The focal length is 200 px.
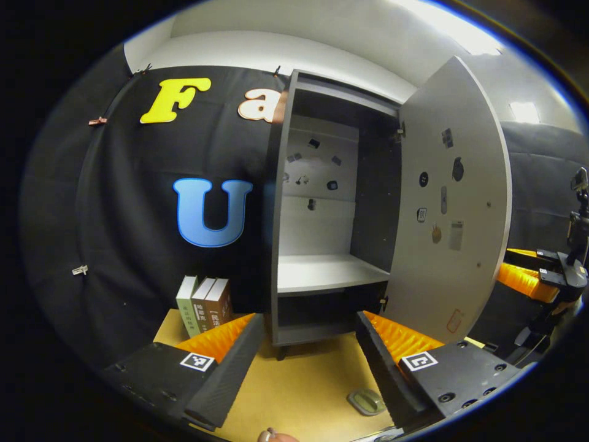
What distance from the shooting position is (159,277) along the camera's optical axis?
66.4cm

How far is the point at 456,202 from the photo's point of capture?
326 mm

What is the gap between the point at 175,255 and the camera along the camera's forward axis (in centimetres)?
69.6

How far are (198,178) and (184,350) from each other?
767 millimetres

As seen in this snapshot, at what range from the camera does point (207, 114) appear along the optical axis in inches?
26.63

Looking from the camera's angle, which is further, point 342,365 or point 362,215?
point 362,215

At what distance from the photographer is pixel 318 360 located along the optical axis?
470mm

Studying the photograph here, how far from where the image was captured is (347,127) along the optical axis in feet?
2.524

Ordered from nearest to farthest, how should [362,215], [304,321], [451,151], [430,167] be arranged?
1. [451,151]
2. [430,167]
3. [304,321]
4. [362,215]

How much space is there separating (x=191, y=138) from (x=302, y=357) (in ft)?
3.303

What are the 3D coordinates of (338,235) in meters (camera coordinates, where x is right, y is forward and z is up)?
(0.181, 0.793, -0.068)

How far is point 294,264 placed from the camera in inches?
25.03

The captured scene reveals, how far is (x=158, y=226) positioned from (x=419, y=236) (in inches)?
35.49

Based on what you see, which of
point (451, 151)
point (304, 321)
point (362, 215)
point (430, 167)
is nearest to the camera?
point (451, 151)

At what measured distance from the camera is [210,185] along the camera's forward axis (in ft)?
2.412

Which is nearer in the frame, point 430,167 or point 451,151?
point 451,151

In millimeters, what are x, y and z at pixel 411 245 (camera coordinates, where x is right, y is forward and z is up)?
(318, 463, -75)

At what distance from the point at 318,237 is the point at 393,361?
710 mm

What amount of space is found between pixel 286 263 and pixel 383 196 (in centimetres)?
41.9

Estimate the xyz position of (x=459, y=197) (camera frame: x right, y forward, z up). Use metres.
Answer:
(0.361, 0.316, 0.062)

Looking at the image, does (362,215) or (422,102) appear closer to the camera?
(422,102)

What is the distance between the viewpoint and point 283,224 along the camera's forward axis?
734 millimetres

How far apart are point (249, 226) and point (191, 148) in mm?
458
